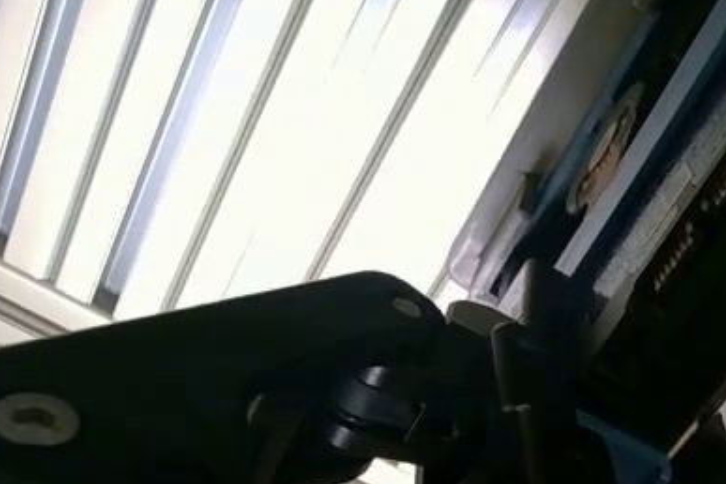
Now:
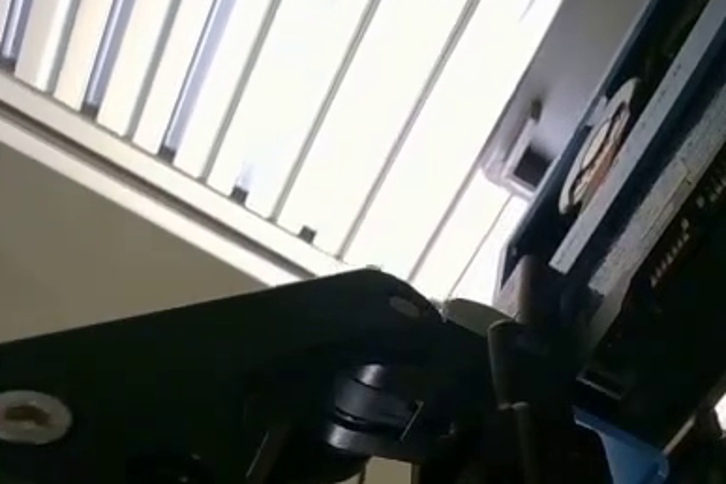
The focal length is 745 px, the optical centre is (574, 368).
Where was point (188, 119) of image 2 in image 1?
[20, 196]
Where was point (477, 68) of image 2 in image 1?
[448, 133]
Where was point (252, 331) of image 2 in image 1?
on the gripper
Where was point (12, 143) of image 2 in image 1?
out of view
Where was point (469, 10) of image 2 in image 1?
[436, 46]
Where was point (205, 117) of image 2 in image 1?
[44, 194]
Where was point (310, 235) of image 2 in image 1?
hidden
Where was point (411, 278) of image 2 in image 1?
hidden
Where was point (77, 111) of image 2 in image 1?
out of view
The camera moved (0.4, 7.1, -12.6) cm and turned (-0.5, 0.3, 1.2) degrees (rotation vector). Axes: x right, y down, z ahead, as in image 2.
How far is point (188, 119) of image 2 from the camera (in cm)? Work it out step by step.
Match in image 1: (20, 196)
Lens distortion: too large to triangulate
Depth ≈ 37.9 cm
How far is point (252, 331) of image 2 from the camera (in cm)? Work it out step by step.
Match in image 1: it moves with the camera, so can't triangulate
Depth ≈ 9.0 cm
